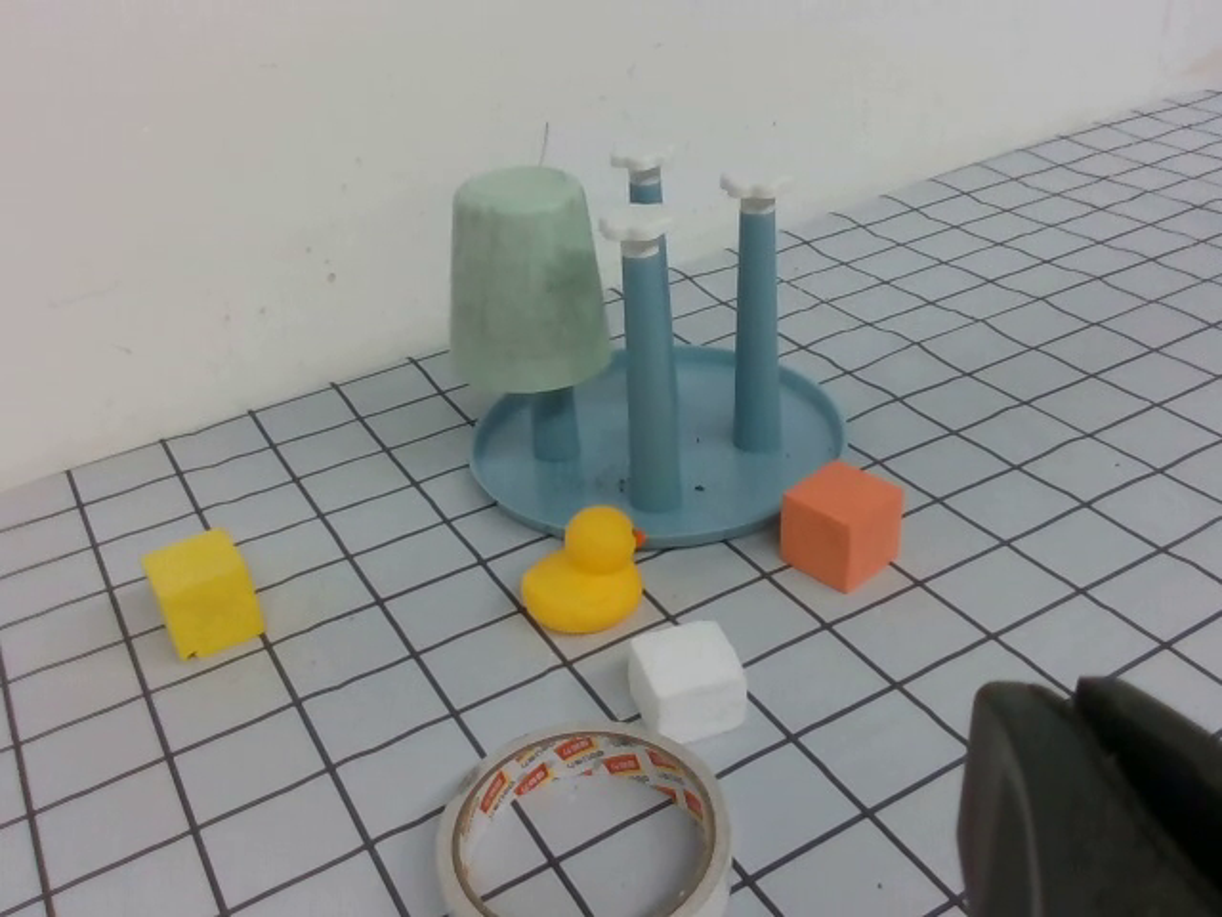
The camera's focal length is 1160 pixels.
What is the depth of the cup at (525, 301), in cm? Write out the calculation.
Physical size: about 10.5 cm
Opposite edges: (514, 169), (534, 391)
Size in the image = sqrt((534 - 514)^2 + (391 - 169)^2) = 223 px
Depth = focal length * physical size / size in the image = 1160 * 10.5 / 223 = 54.6 cm
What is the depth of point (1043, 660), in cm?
45.5
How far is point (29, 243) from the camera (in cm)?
59.1
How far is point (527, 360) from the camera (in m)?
0.55
